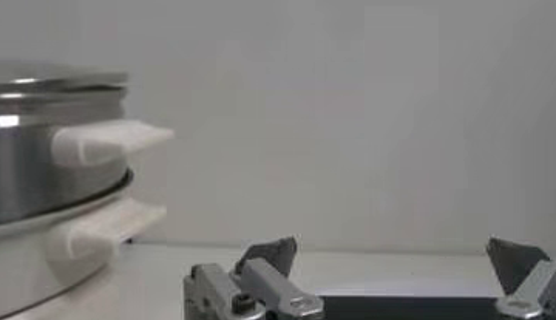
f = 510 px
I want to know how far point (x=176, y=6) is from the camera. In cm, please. That's 67.2 centimetres.
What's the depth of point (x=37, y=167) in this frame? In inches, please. Roughly 12.9 inches.
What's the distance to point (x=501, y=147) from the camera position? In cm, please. Close to 63.0 centimetres.
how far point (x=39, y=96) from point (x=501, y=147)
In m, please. Just about 0.530 metres.
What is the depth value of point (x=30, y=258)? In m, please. Estimated at 0.333 metres.
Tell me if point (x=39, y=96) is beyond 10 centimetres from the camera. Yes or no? yes
